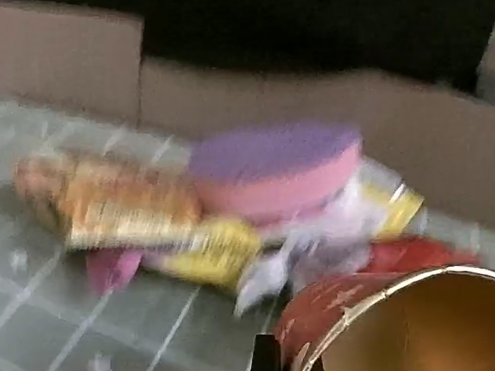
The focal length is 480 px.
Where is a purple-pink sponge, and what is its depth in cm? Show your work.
Location: (274, 171)
Edge pixels: (193, 181), (357, 165)
Apparent size = sqrt((357 - 193)^2 + (181 - 165)^2) = 165 px
Actual size: about 10.3 cm
Depth = focal length * actual size / apparent size = 480 * 10.3 / 165 = 30.0 cm
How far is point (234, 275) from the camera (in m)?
0.273
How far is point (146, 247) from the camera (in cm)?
24.6
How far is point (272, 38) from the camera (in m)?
0.360
